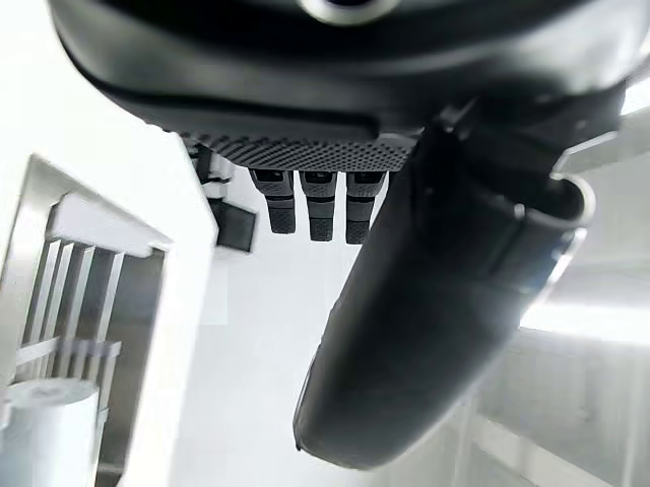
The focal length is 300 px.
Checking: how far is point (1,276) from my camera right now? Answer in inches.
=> Somewhere near 6.4 inches.
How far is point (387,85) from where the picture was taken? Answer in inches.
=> Its depth is about 1.7 inches.
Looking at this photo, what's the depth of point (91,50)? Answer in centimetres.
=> I'd say 4.3 centimetres.
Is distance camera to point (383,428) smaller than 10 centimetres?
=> Yes.
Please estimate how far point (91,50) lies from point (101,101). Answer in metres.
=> Roughly 0.259 metres.
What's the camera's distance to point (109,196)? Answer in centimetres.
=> 27.9 centimetres or so.
